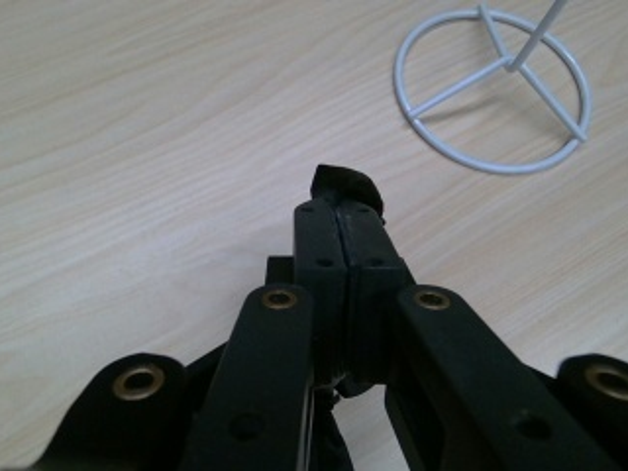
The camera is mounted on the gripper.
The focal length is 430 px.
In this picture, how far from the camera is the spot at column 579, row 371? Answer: The depth at the spot at column 579, row 371 is 6.3cm.
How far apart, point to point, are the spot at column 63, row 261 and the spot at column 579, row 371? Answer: Straight-line distance, the spot at column 63, row 261 to the spot at column 579, row 371: 25.2cm.
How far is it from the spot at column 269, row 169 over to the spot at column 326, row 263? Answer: Between the spot at column 269, row 169 and the spot at column 326, row 263, the distance is 18.3cm.
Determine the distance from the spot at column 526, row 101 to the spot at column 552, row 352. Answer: The distance separating the spot at column 526, row 101 and the spot at column 552, row 352 is roughly 17.0cm.
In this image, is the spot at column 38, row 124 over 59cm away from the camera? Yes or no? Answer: no
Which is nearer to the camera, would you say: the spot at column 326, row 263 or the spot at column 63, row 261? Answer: Looking at the spot at column 326, row 263 and the spot at column 63, row 261, what sits nearer the lens is the spot at column 326, row 263.
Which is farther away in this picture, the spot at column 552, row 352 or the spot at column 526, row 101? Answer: Seen from the camera, of the spot at column 552, row 352 and the spot at column 526, row 101 the further one is the spot at column 526, row 101.
